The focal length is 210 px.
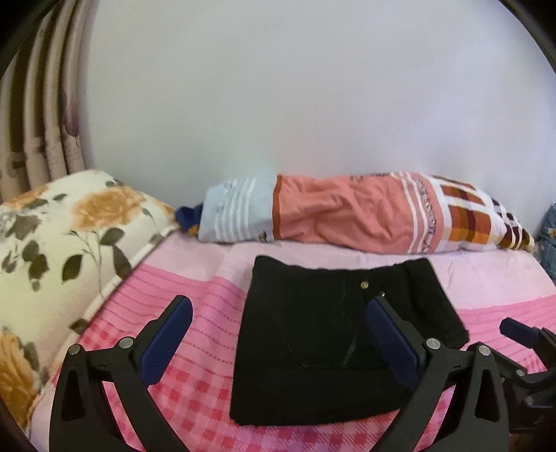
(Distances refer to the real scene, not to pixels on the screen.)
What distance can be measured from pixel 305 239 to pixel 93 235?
0.418m

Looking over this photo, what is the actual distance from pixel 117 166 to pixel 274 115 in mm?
594

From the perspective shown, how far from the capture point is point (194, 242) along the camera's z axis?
418mm

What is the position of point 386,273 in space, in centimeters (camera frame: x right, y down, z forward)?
(15.9, 5.5, 28.2)

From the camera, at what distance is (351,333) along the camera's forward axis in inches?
9.11

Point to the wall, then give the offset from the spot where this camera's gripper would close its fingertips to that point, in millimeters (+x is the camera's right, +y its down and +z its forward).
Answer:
(278, 87), offset (0, -406, 314)

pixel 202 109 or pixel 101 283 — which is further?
pixel 202 109

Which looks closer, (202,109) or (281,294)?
(281,294)

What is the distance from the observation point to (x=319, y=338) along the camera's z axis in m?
0.230

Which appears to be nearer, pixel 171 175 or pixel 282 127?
pixel 282 127

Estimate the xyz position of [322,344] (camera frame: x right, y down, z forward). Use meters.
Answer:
(0.051, 0.127, 0.223)

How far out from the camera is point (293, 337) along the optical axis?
22.9 cm

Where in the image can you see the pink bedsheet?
[194,299]

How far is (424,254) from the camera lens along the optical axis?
39.3 centimetres

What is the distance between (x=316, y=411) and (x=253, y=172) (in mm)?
545

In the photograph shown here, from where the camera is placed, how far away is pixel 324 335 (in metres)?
0.233

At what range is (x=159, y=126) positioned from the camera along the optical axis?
0.522m

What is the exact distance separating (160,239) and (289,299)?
28.8cm

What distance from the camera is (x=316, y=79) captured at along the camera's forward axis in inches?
16.60

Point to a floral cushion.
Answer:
(59, 243)

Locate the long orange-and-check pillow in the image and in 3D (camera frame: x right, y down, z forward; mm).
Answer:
[365, 219], at (180, -34, 419)
